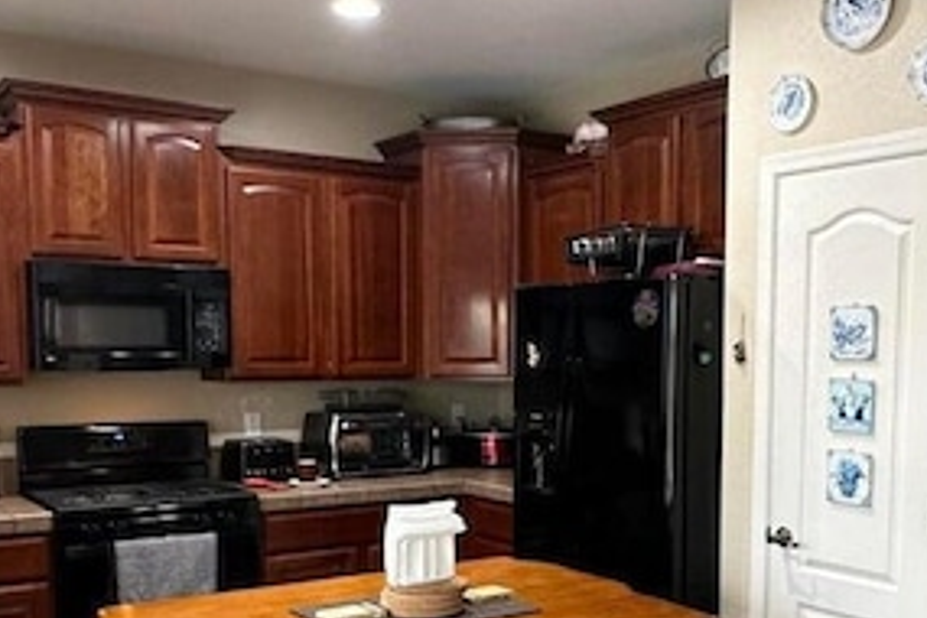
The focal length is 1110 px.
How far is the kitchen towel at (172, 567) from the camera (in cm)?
414.8
